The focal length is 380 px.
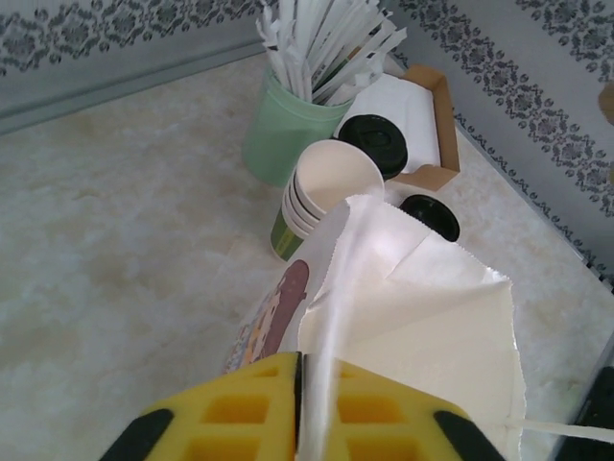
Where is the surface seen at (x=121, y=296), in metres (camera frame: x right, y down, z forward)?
(-0.190, 0.066, 0.398)

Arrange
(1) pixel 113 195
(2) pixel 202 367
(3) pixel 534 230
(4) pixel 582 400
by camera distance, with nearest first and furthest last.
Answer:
1. (2) pixel 202 367
2. (1) pixel 113 195
3. (4) pixel 582 400
4. (3) pixel 534 230

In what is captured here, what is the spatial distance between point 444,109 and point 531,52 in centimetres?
17.2

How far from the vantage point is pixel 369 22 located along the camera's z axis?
0.392 m

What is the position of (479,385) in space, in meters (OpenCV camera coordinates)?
(0.092, 0.078, 0.193)

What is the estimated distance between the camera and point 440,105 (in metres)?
0.645

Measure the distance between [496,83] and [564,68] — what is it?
0.357ft

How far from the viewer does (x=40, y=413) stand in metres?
0.335

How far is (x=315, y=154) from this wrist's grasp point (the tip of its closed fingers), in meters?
0.291

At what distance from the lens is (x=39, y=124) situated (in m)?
0.450

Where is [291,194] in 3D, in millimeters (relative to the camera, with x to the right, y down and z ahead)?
(-9, -37, 358)

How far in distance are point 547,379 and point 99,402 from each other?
21.95 inches

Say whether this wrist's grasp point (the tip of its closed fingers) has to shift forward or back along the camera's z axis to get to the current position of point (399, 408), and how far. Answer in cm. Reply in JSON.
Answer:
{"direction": "back", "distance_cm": 2.7}

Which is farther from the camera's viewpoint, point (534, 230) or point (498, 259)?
point (534, 230)

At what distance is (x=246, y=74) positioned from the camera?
0.590 metres

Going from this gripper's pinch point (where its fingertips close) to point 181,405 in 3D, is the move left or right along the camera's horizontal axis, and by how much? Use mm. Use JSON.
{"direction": "left", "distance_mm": 22}

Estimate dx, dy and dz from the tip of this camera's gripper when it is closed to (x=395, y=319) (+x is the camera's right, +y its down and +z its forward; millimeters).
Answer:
(55, 16, 128)

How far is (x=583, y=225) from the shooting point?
0.692 metres

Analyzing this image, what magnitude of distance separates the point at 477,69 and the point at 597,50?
0.600 ft

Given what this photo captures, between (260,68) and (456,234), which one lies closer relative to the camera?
(456,234)

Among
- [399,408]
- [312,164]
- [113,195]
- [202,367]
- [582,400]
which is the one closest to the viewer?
[399,408]

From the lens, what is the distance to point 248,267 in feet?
1.494

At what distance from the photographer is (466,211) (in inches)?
23.97

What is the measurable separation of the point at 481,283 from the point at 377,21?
0.308 meters

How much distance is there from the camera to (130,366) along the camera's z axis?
37.2 cm

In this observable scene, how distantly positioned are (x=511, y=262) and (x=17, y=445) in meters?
0.651

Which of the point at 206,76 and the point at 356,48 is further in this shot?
the point at 206,76
